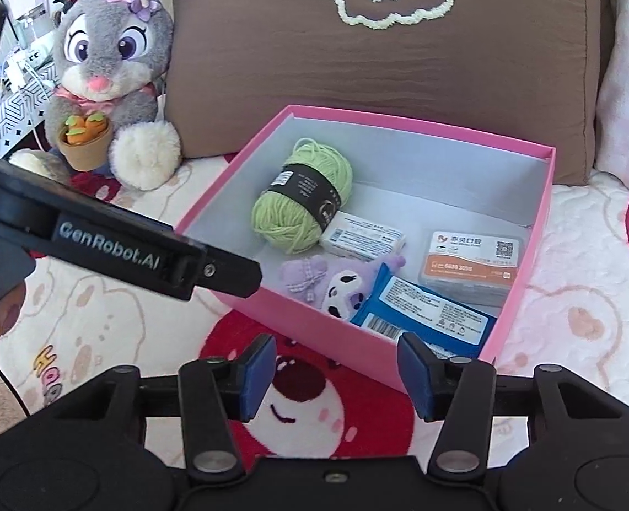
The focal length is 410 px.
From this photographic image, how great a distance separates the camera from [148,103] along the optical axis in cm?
59.7

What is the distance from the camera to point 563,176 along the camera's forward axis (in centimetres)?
37.6

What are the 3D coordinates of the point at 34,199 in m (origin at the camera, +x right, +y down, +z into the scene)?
(-0.083, -0.016, 0.100)

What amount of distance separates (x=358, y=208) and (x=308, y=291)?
0.133 metres

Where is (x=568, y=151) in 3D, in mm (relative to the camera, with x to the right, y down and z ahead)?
(257, -106, 351)

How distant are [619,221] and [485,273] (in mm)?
174

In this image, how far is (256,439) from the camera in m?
0.324

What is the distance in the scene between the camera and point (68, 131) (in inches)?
21.34

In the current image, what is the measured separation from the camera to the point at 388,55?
0.378 meters

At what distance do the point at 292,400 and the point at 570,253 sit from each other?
291mm

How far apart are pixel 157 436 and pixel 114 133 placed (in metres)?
0.453

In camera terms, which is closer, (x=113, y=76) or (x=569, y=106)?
(x=569, y=106)

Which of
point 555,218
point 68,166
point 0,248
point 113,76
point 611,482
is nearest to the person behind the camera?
point 611,482

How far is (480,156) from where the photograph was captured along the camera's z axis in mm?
334

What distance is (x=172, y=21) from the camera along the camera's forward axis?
0.561 meters

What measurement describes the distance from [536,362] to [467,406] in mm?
272

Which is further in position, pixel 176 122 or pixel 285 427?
pixel 176 122

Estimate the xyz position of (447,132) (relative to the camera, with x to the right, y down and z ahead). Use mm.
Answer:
(117, -109, 338)

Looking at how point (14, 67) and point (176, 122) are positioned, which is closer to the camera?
point (176, 122)

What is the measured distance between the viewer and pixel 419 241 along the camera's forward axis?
1.309 ft

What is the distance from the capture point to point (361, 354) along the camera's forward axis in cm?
29.1

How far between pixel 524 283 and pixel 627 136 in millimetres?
199

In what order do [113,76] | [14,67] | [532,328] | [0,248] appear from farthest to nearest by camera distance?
[14,67] → [113,76] → [532,328] → [0,248]
